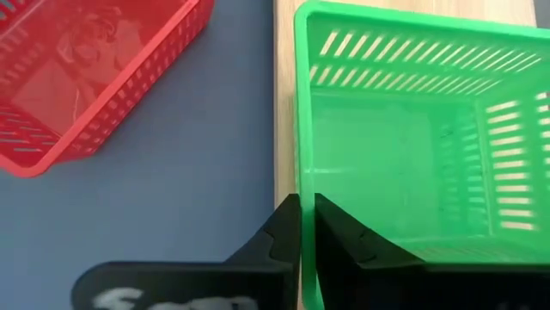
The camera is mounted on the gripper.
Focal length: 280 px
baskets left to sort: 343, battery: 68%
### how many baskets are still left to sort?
there are 343 baskets left to sort.

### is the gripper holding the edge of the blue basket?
the basket at the gripper is actually green, not blue.

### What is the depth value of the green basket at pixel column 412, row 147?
I'd say 17.8 centimeters.

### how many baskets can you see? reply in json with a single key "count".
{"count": 2}

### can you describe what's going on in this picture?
two plastic baskets with slotted sides, one green and one red, are seen from above, and both look empty. the green one is on the right over a light wooden surface, while the red one is partly in view at the top left by a blue-grey area. black gripper fingers are at the bottom, right at the green basket's rim.

